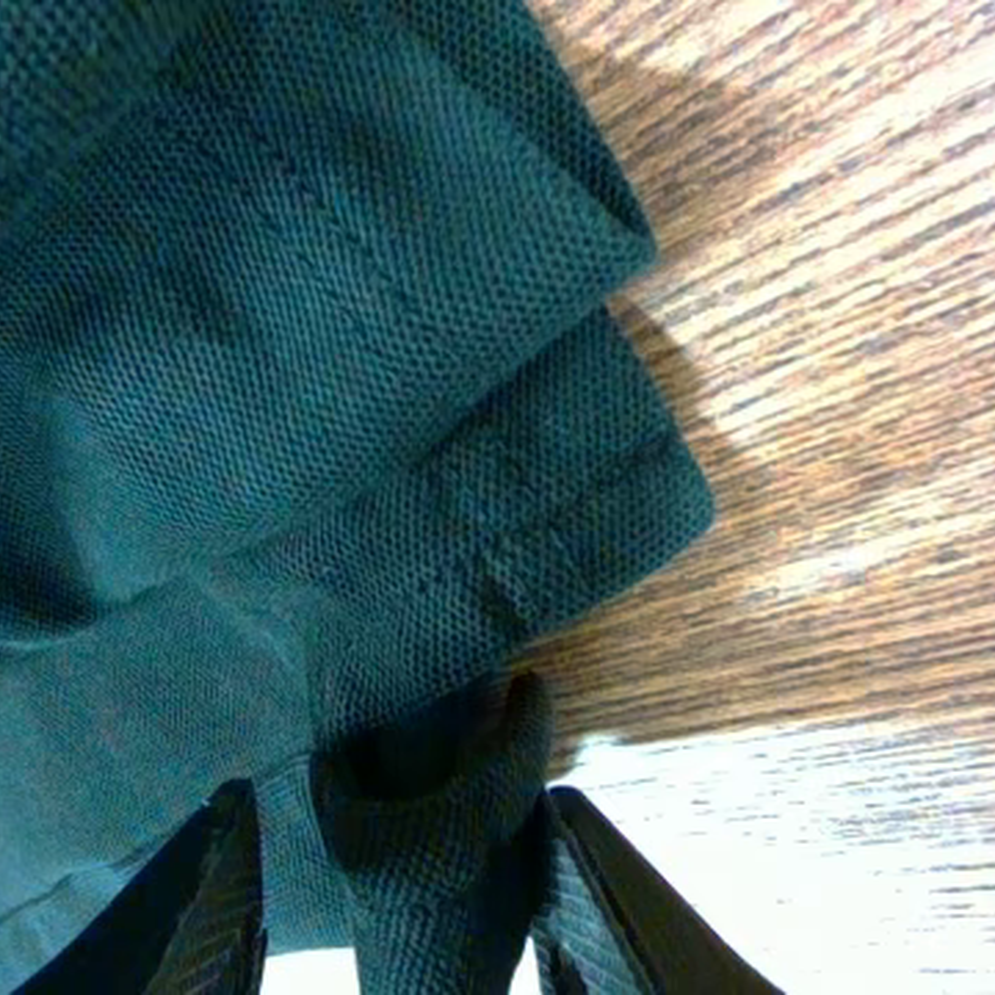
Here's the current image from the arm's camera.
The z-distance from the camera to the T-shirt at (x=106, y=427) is 9.0cm.
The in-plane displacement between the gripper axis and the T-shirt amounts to 3.1cm left and 4.0cm up.
